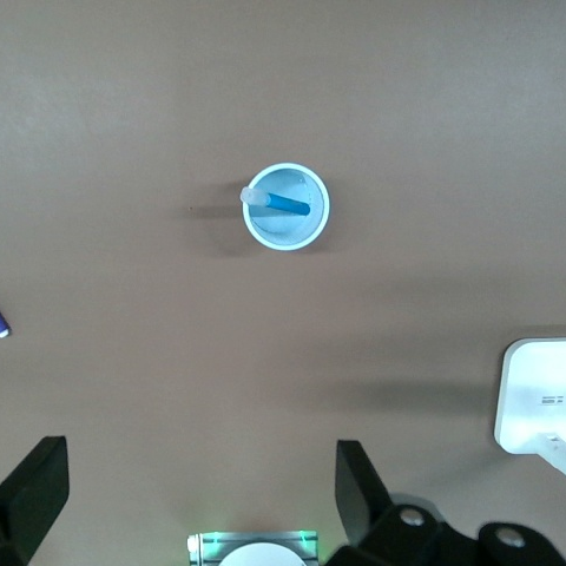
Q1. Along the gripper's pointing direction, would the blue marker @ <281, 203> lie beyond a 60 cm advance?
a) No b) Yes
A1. a

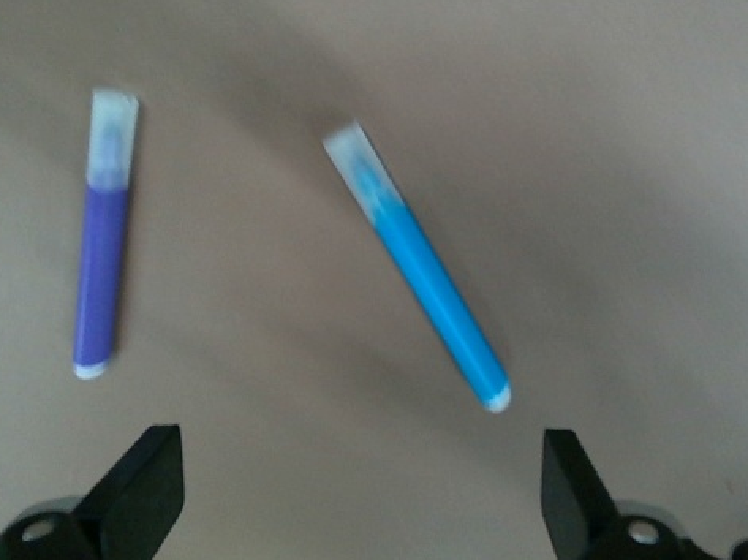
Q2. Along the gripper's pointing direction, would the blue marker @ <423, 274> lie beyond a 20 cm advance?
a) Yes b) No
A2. b

